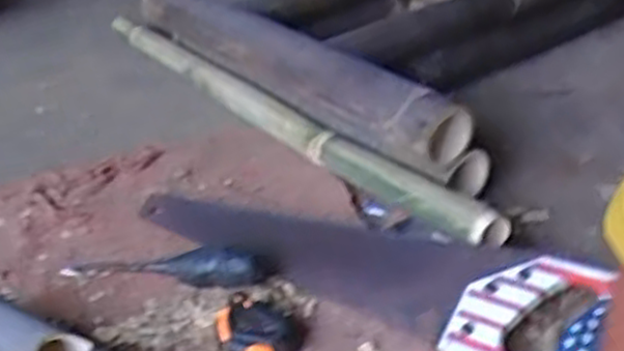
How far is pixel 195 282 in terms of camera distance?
0.763 m

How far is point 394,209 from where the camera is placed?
2.723ft

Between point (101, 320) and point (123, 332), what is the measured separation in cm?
3.1

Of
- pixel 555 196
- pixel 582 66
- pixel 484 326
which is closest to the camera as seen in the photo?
pixel 484 326

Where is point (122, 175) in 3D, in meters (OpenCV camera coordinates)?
(-0.221, 0.000, 0.941)

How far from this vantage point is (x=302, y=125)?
0.935m

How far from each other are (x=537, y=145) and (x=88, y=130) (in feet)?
1.982

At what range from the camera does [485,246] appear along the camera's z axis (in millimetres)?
733

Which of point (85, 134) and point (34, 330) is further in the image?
point (85, 134)

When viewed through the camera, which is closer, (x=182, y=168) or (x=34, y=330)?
(x=34, y=330)

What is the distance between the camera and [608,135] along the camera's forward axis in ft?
3.041

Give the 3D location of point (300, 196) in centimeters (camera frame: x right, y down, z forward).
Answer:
(-1.3, 2.3, 89.1)

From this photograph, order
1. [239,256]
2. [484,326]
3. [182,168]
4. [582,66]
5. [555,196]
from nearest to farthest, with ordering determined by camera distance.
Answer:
1. [484,326]
2. [239,256]
3. [555,196]
4. [182,168]
5. [582,66]

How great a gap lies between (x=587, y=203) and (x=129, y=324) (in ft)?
1.548

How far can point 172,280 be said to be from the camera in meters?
0.779

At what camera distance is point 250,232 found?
0.828m

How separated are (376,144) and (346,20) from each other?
33.4cm

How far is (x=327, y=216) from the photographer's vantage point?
2.763 feet

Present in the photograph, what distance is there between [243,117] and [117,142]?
205mm

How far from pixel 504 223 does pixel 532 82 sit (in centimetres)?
38.3

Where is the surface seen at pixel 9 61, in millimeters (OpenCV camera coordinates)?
(-473, -179, 1266)

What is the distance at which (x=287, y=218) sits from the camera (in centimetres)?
84.9

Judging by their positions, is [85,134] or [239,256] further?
[85,134]
